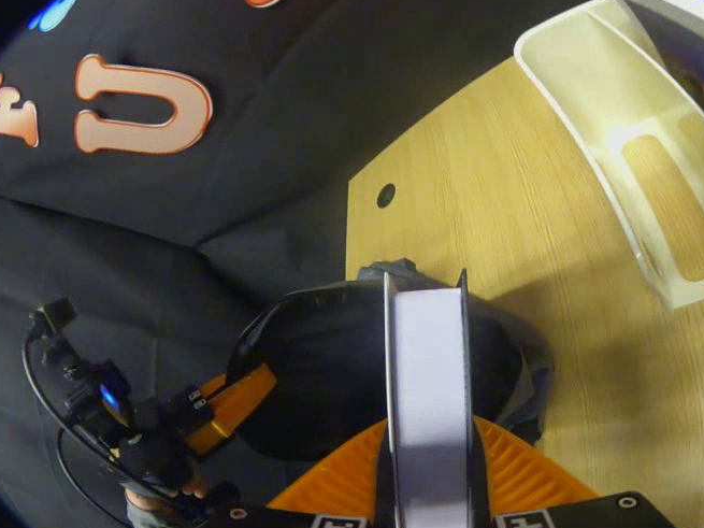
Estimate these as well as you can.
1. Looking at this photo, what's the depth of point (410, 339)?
approximately 5.4 in
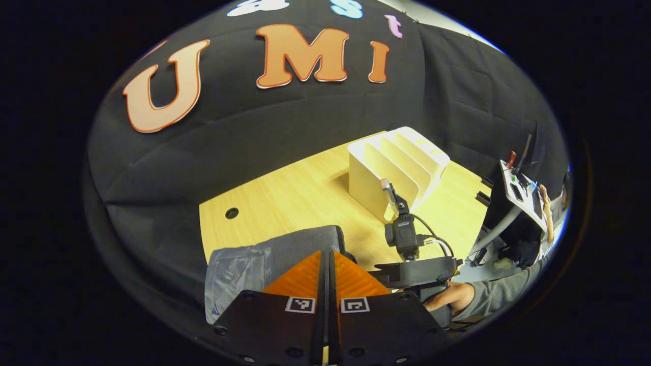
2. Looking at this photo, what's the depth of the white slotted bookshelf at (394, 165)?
approximately 17.1 in
